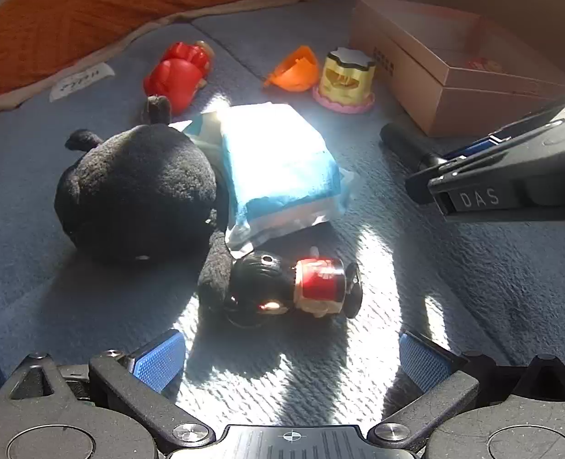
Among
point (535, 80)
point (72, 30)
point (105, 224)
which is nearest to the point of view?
point (105, 224)

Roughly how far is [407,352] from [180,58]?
0.303m

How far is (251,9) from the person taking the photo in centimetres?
46.2

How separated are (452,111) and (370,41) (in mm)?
137

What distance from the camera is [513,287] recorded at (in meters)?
0.176

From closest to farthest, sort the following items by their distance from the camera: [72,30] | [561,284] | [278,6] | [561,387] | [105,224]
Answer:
1. [561,387]
2. [105,224]
3. [561,284]
4. [72,30]
5. [278,6]

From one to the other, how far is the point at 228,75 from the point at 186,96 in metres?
0.066

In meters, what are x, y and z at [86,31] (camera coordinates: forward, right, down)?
(0.386, -0.292, -0.299)

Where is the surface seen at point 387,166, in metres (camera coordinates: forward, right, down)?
(0.235, 0.074, -0.045)

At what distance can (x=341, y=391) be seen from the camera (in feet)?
0.480

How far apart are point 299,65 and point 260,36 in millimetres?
162

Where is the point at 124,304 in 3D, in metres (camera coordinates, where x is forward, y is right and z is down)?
(0.169, -0.086, 0.039)

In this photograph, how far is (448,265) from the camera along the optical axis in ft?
0.628

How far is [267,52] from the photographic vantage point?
1.154 ft

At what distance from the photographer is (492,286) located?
7.03 inches

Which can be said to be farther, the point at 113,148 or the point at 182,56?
the point at 182,56

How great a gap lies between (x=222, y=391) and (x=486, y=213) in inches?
5.30

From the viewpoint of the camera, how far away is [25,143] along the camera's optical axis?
0.271m

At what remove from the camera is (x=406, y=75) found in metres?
0.270

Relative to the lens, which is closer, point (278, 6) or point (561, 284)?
point (561, 284)

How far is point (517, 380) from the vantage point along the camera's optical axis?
0.248ft

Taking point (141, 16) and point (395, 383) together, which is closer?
point (395, 383)

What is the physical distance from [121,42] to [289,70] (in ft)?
1.036
